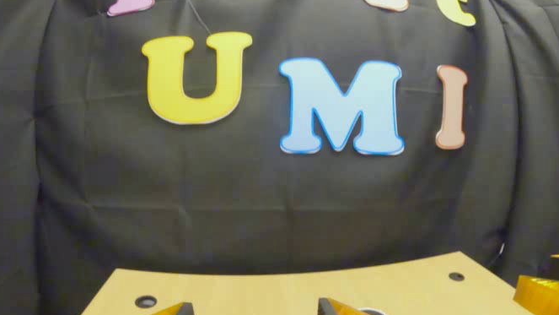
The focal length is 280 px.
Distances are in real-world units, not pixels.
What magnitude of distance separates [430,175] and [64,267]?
4.815 ft

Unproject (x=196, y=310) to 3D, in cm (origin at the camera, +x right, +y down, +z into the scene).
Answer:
(-18.4, 39.1, 50.0)

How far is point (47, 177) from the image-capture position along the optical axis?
73.4cm

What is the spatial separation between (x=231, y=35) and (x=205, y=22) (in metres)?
0.12

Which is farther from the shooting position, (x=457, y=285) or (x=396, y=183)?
(x=396, y=183)

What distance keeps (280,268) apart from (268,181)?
339 mm

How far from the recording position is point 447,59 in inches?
34.95

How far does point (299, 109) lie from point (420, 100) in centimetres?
45.5

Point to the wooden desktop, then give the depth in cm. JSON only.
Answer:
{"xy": [225, 312], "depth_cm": 50.3}

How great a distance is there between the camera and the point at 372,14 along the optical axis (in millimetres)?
877

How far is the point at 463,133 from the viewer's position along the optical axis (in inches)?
34.92

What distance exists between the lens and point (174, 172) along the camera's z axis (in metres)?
0.81

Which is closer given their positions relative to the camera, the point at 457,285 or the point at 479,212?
the point at 457,285

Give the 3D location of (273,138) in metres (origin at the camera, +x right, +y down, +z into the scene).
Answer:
(-0.018, -0.069, 0.841)

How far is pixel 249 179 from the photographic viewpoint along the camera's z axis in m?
0.83

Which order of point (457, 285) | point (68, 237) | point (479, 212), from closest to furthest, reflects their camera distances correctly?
1. point (457, 285)
2. point (68, 237)
3. point (479, 212)

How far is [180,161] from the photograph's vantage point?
31.86 inches

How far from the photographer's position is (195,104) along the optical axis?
2.704 ft
